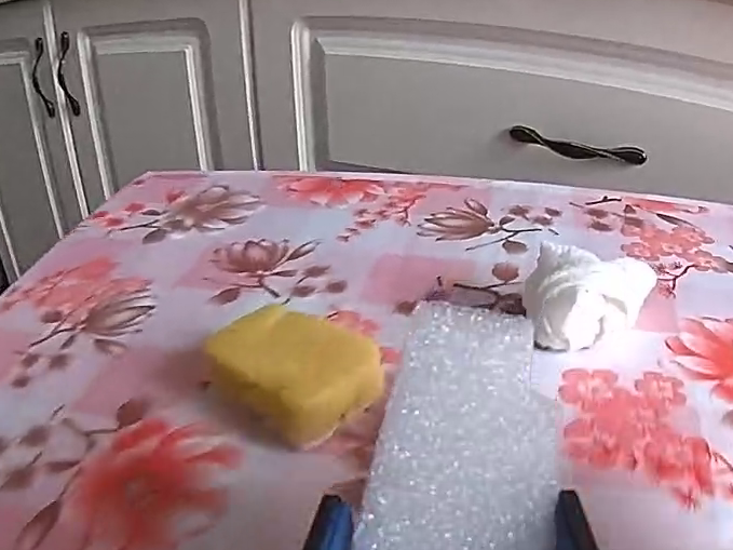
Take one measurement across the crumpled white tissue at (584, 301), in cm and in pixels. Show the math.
Actual size ≈ 4.7 cm
Opposite edges: (575, 352), (594, 254)
Apparent size = √((594 − 575)² + (352 − 254)²) = 100 px
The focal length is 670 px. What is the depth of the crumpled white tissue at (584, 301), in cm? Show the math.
Distance from the camera = focal length × actual size / apparent size = 670 × 4.7 / 100 = 31.5 cm
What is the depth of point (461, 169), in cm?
65.2
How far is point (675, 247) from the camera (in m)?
0.413
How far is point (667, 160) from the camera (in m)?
0.564
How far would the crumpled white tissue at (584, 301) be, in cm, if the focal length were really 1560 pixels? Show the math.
Distance from the camera = focal length × actual size / apparent size = 1560 × 4.7 / 100 = 73.3 cm
